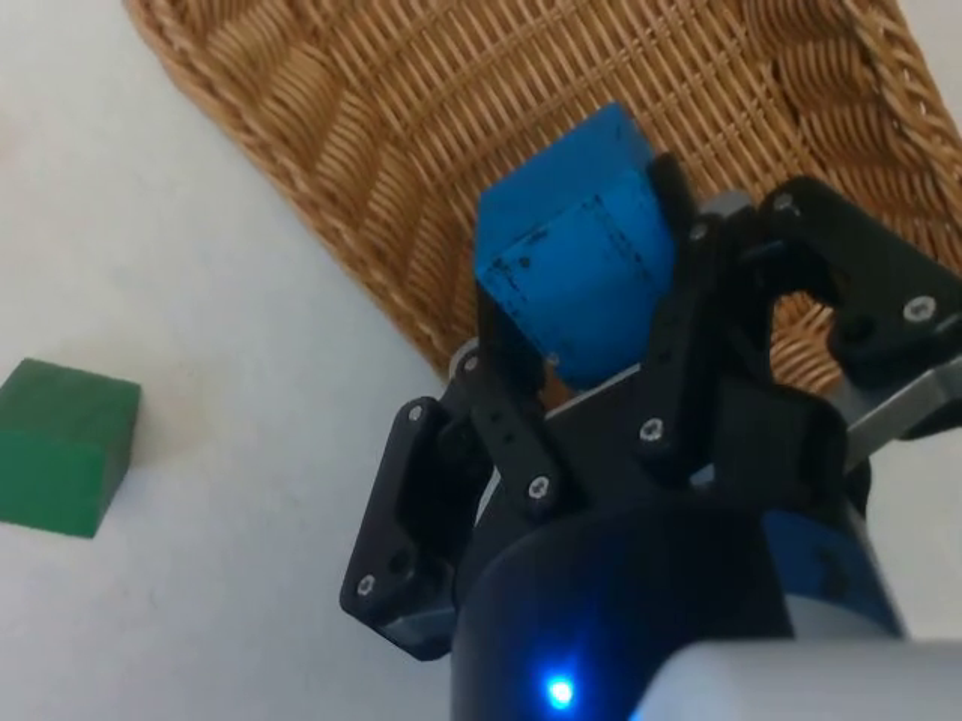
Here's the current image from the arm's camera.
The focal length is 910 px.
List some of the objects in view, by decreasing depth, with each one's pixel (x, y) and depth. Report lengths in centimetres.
green block: [66, 434], 36.6 cm
brown wicker basket: [384, 123], 33.6 cm

